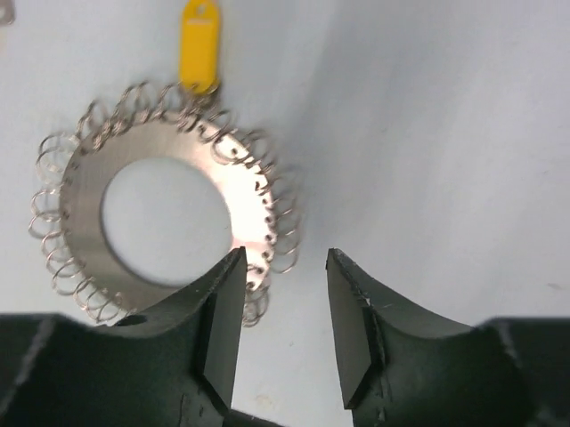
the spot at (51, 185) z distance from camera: 8.7 inches
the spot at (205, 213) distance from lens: 8.5 inches
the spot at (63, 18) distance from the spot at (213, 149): 4.3 inches
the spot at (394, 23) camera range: 7.2 inches
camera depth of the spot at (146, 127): 8.1 inches
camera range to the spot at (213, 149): 8.1 inches
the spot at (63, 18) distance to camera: 7.6 inches
